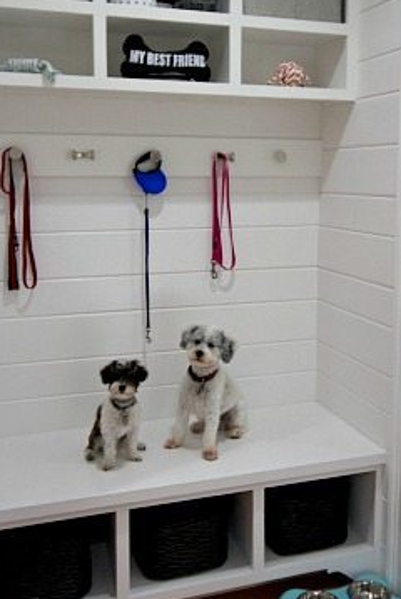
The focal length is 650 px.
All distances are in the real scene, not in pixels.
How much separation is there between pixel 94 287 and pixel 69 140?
515 mm

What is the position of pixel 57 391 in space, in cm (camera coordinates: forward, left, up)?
(234, 50, -32)

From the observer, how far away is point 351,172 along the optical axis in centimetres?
222

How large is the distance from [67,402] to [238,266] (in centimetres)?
79

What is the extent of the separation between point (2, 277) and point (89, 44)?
83cm

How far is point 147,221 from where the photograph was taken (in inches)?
91.3

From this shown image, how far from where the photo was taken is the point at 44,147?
218 centimetres

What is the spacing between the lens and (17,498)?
1.89 metres

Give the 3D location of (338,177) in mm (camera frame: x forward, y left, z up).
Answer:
(2322, -502, 446)

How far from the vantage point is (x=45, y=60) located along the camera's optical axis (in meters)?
2.08

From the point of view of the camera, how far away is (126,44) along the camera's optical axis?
2.02 meters

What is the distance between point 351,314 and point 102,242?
0.92m

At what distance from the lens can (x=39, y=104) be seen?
215cm

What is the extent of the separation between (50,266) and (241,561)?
46.1 inches

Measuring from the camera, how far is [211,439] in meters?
2.12

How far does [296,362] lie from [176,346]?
0.49 m

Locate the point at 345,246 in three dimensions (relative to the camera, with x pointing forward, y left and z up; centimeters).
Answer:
(230, -52, 19)

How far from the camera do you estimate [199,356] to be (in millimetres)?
2085
